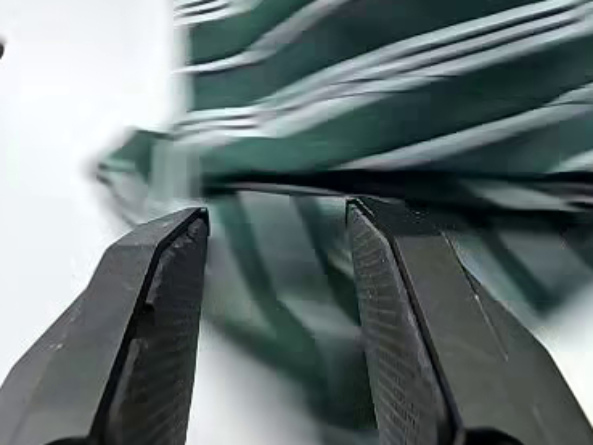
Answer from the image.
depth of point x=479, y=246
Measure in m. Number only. 0.132
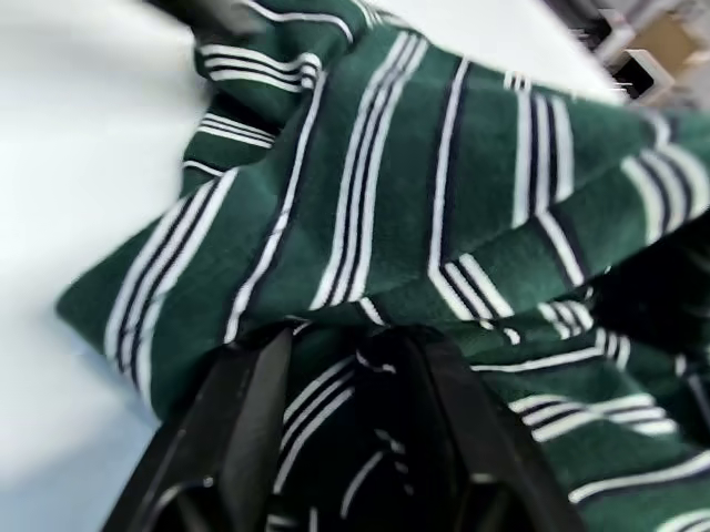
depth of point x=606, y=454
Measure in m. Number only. 0.074
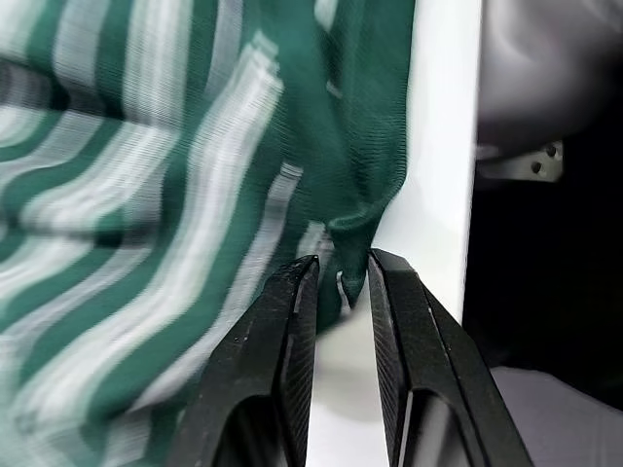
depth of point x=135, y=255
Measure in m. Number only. 0.100
